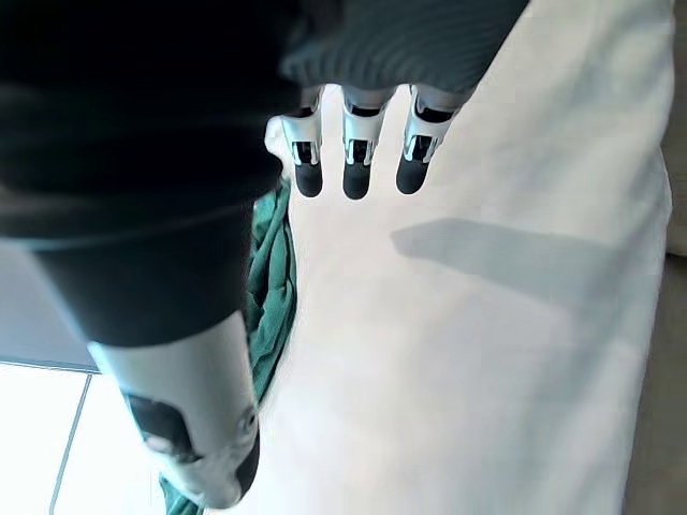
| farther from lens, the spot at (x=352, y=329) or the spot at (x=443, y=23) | spot at (x=352, y=329) |
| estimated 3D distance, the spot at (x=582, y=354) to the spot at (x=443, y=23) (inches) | 6 |
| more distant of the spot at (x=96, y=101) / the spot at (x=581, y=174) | spot at (x=581, y=174) |
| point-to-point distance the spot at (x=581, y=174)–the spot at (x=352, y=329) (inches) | 6 |
